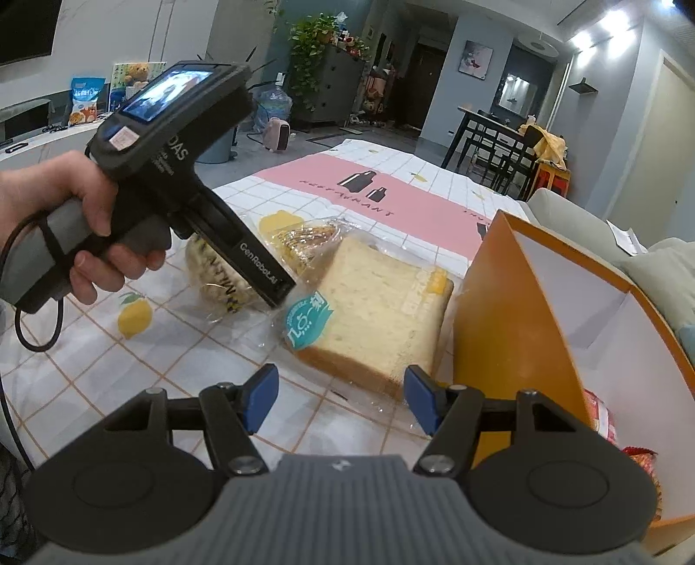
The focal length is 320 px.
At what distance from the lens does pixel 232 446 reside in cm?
6.1

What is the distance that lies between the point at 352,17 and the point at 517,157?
2437 mm

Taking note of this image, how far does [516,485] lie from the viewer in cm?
4.6

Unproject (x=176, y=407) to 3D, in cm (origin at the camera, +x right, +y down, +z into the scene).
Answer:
(-4.7, 3.2, 7.8)

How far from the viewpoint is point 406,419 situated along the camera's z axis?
190 mm

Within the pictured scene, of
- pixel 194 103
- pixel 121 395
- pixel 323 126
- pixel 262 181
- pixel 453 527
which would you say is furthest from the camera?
pixel 323 126

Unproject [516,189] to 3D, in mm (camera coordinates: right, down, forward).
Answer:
(1962, -1175, 3167)

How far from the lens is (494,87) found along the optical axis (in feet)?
11.70

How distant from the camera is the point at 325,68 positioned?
239.6 cm

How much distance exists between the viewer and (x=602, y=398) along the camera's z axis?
0.873 feet

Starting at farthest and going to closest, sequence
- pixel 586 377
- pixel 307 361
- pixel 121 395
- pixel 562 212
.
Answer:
pixel 562 212 > pixel 586 377 > pixel 307 361 > pixel 121 395

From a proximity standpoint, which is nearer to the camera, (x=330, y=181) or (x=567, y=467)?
(x=567, y=467)

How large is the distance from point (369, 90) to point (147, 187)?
5.07 m

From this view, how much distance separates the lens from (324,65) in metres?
2.36

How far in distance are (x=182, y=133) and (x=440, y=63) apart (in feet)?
17.80

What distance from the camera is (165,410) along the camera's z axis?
0.237 feet

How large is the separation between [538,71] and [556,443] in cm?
540.0

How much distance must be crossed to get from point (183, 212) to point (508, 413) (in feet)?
0.55

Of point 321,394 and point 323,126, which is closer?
point 321,394

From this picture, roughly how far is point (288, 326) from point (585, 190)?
8.694 ft

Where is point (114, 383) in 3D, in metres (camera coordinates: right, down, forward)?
(-0.139, 0.055, 0.156)

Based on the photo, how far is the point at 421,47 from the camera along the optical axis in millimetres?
3978

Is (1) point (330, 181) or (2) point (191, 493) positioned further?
(1) point (330, 181)
